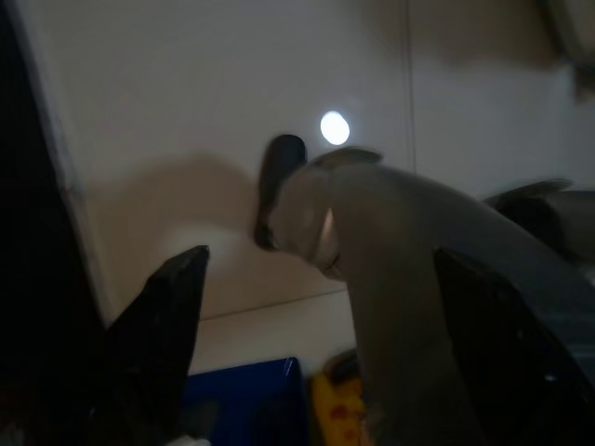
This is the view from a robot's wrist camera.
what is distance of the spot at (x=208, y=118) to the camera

About 575 mm.

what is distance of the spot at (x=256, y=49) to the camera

About 568 mm.

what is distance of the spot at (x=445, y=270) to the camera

About 104 mm.

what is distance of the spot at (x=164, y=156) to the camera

About 580 mm.

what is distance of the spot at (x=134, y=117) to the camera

About 558 mm.

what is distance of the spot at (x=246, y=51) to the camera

About 567 mm.

